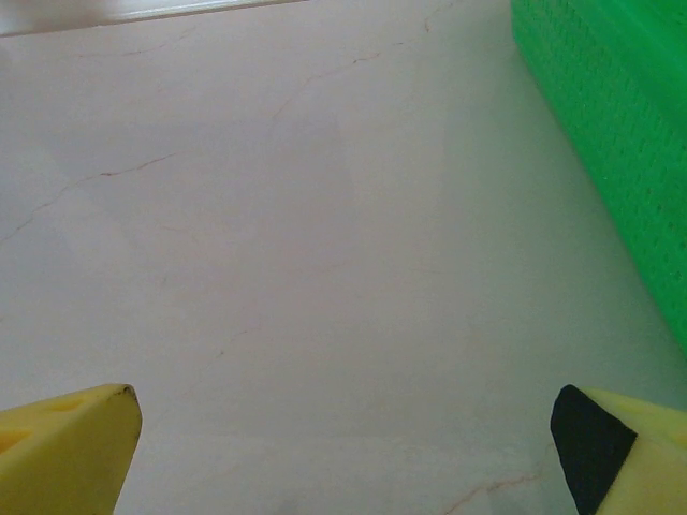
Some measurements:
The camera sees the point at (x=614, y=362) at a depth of 15.0 centimetres.
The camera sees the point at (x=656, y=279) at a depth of 15.4 centimetres.
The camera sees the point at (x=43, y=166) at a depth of 28.2 centimetres.
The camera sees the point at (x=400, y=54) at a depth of 30.2 centimetres.
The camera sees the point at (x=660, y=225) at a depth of 14.6 centimetres.
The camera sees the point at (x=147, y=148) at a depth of 27.7 centimetres.
